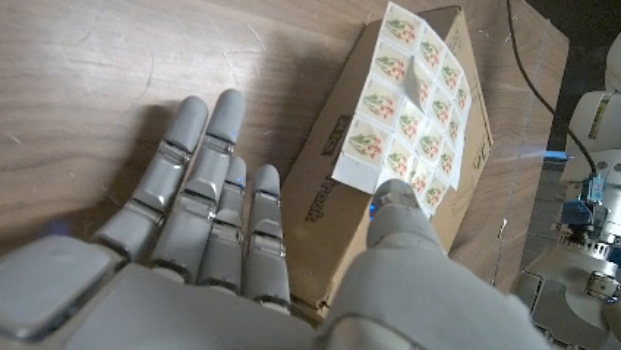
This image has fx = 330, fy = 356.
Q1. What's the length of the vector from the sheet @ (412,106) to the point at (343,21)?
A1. 9.7 cm.

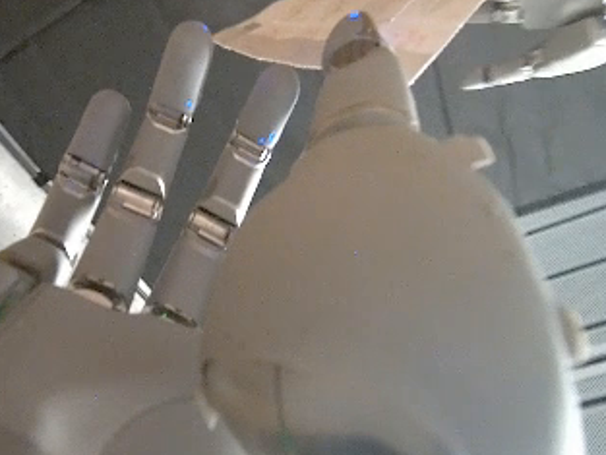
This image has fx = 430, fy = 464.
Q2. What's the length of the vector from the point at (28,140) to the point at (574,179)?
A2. 109.4 cm.

